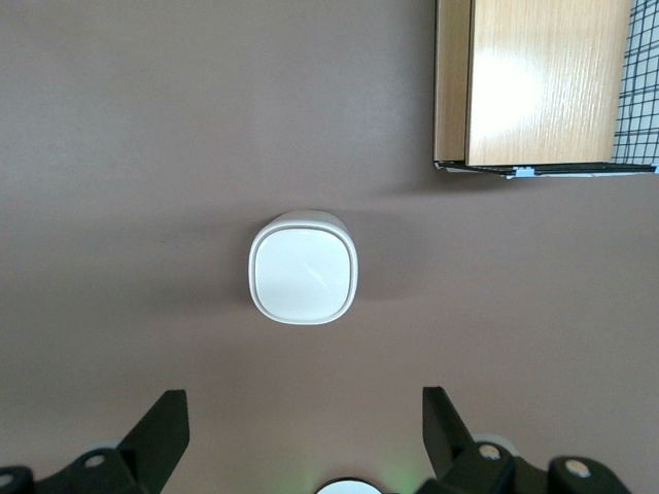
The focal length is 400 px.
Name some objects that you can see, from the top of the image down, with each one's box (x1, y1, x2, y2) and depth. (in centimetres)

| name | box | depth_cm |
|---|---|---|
| light wooden box | [435, 0, 631, 167] | 40.9 |
| white round object | [248, 211, 358, 324] | 48.3 |

